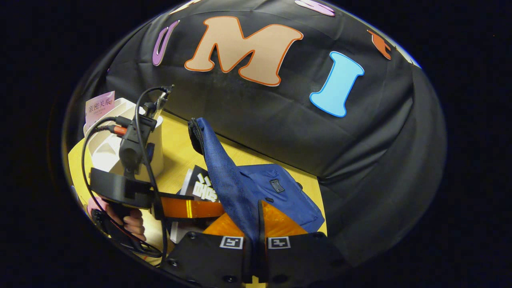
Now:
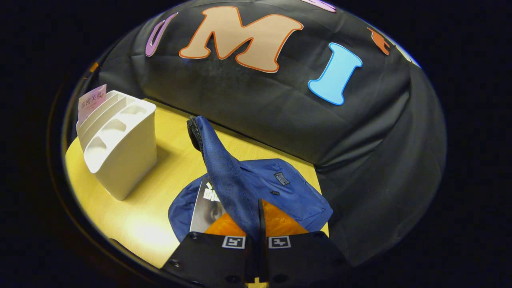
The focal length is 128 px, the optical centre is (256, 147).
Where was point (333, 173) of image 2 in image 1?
[337, 185]
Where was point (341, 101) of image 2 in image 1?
[343, 113]
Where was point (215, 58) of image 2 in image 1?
[219, 71]
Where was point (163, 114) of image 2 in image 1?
[170, 124]
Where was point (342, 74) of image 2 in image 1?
[343, 84]
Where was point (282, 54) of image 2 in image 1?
[283, 66]
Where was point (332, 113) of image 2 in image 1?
[334, 126]
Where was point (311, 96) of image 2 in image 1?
[313, 109]
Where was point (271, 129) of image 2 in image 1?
[274, 141]
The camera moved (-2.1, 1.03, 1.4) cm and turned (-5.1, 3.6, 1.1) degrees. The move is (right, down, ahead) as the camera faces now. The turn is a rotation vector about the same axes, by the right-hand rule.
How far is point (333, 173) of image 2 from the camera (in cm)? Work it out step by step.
In image 1: (337, 185)
Lens distortion: too large to triangulate
Depth ~ 65.8 cm
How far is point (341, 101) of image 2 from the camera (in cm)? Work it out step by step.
In image 1: (343, 113)
Lens distortion: too large to triangulate
Depth ~ 40.2 cm
